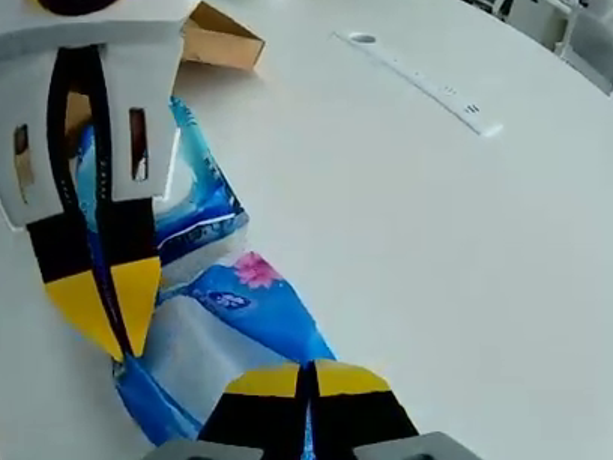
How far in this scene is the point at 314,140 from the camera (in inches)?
11.35

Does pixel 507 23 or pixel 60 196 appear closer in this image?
pixel 60 196

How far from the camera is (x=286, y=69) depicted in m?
0.363

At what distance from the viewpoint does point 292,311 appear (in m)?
0.151

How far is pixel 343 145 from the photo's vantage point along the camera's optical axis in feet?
0.939

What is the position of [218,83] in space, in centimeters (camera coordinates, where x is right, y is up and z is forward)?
(-10.7, 17.7, 34.6)

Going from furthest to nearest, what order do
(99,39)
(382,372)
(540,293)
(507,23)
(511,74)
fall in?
1. (507,23)
2. (511,74)
3. (540,293)
4. (382,372)
5. (99,39)

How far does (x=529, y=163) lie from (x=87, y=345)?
451 mm

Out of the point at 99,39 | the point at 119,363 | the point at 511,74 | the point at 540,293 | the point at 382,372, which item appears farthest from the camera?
the point at 511,74

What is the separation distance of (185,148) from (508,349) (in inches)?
11.23

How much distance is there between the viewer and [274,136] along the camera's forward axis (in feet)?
0.954

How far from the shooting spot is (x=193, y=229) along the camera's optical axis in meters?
0.184

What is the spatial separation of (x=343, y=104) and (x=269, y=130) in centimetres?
8.9

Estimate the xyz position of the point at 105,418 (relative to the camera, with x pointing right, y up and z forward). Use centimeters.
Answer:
(-13.2, -12.5, 15.0)

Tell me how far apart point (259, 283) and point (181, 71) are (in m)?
0.345

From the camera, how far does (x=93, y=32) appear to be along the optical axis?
0.065 meters

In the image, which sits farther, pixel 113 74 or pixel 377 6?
pixel 377 6

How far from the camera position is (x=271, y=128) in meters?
0.297

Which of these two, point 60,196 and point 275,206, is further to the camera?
point 275,206

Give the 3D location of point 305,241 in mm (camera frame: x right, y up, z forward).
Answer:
(-1, -8, 229)

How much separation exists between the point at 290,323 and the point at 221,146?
7.79 inches

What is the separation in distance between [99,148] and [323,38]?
0.432 meters

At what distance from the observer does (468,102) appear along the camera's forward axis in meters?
0.343
